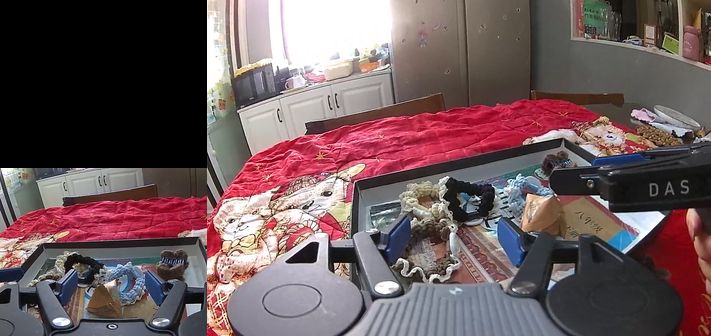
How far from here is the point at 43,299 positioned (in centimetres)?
7.6

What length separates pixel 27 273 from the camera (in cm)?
30.5

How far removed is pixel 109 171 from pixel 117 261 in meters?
1.575

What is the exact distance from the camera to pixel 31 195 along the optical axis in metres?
2.050

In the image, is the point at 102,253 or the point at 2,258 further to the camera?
the point at 2,258

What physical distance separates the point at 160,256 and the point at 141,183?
1515 millimetres

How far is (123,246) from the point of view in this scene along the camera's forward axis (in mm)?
307

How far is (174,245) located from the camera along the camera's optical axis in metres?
0.278

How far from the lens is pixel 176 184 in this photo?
1.184 metres

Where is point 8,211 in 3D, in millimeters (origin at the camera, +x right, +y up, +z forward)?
(-1125, 440, 1733)

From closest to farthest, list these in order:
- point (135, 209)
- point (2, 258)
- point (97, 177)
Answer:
point (2, 258) → point (135, 209) → point (97, 177)

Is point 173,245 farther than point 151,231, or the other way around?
point 151,231

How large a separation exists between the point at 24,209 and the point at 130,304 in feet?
7.022

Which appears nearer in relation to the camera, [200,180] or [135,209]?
[135,209]

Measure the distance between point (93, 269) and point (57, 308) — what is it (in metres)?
0.192

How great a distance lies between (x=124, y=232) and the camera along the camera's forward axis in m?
0.398

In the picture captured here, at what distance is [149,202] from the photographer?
0.524 m

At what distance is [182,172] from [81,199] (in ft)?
2.844

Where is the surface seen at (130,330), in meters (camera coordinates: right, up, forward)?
(0.009, -0.029, 0.057)

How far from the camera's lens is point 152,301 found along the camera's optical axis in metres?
0.220

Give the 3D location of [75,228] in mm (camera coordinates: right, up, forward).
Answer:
(-81, 67, 486)

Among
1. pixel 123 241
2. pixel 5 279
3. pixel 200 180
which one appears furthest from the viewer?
pixel 200 180

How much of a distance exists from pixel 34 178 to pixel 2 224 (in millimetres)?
903
